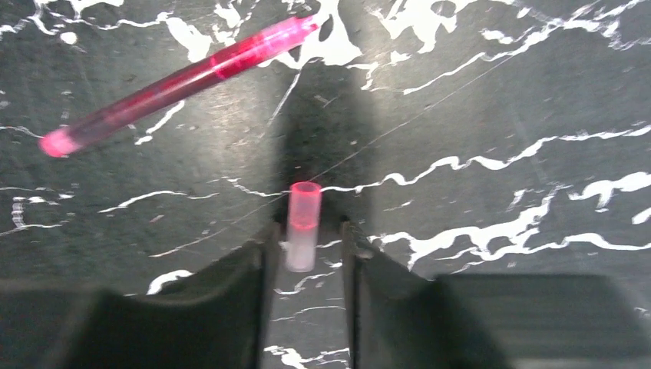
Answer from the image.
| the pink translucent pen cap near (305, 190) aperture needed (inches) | 0.5 |
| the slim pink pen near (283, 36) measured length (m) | 0.116 |
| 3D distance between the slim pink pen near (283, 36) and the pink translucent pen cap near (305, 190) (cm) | 6.0 |
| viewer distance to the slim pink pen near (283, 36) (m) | 0.115 |
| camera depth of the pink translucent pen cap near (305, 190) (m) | 0.142 |
